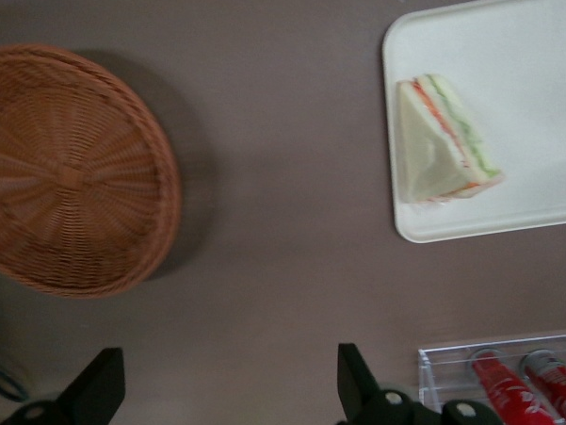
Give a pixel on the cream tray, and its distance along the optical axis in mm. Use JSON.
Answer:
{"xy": [537, 48], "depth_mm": 403}

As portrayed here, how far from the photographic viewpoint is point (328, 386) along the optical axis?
0.556 meters

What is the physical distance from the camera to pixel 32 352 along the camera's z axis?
56.0 centimetres

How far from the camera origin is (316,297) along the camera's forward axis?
51.0 centimetres

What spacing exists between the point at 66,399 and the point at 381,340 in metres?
0.487

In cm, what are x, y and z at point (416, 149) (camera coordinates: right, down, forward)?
(16.1, -7.6, 43.9)

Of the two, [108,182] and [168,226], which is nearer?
[168,226]

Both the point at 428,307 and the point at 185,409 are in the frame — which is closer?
the point at 428,307

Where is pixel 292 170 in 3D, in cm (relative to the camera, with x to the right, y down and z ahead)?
(1.2, -5.3, 45.7)

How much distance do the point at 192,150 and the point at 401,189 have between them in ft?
0.867

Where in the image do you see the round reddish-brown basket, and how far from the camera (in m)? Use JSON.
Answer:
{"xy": [66, 171], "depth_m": 0.458}

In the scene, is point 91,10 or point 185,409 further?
point 185,409

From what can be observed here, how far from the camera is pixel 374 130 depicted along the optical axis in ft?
1.440

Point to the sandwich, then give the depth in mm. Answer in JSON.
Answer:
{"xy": [443, 142], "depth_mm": 420}

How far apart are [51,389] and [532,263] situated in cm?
74.7

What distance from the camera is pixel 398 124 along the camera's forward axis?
432mm

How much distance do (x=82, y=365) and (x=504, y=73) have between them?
705 mm

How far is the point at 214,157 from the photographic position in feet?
1.497

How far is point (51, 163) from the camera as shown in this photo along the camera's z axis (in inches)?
17.94

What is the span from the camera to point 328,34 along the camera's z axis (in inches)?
16.14
